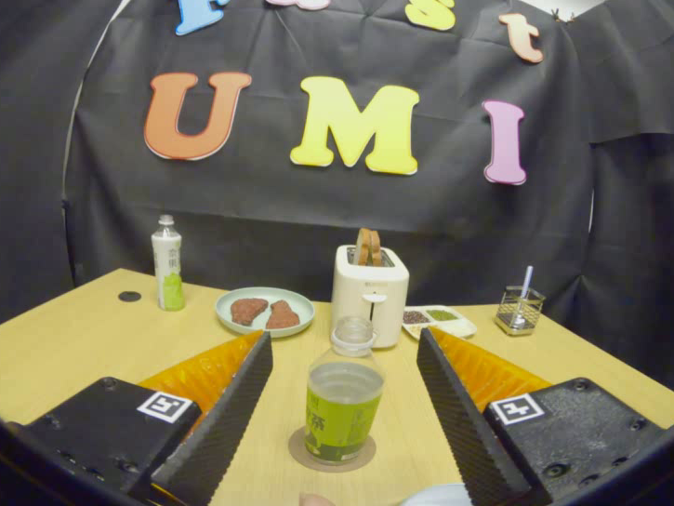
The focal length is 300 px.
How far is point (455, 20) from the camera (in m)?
0.790
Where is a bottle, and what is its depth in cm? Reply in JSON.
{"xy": [345, 386], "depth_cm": 17.3}
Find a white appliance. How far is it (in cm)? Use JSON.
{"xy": [369, 290], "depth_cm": 44.8}
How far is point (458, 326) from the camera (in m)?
0.554
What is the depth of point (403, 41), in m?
0.780
